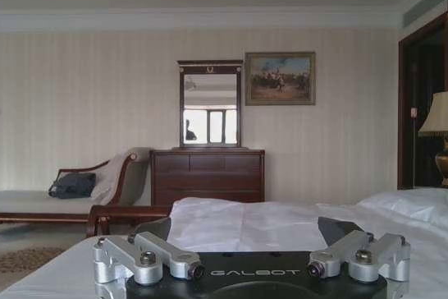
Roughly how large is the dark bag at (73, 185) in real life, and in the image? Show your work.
Real span ≈ 43.7 cm
Endpoints: (52, 185), (94, 185)
Apparent span = 94 - 52 = 42 px
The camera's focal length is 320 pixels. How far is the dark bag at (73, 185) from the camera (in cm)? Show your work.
Depth = focal length · real span / apparent span = 320 · 43.7 / 42 = 333.0 cm
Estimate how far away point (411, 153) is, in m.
3.527
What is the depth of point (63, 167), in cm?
376.1
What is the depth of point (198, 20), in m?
3.716
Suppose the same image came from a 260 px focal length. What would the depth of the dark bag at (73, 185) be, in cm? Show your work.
Depth = focal length · real span / apparent span = 260 · 43.7 / 42 = 270.5 cm
